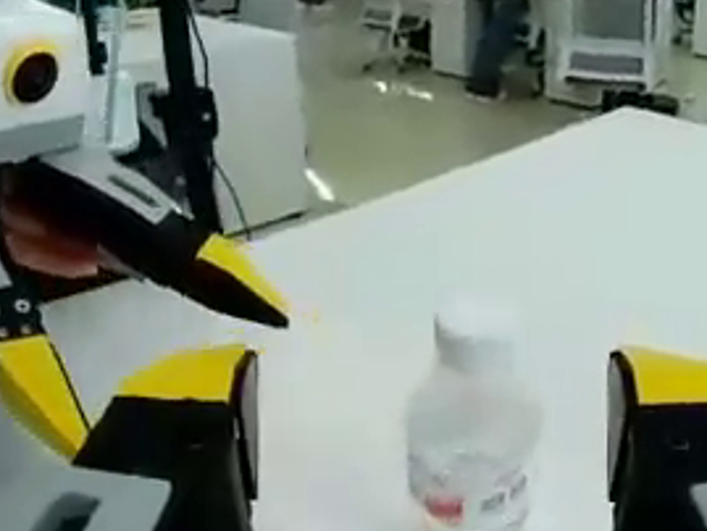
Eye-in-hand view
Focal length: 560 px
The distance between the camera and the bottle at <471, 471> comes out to 0.21 m.
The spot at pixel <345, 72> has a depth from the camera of 4.47 m.
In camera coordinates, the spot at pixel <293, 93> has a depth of 1.99 m.
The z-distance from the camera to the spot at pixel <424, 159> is 2.77 m.
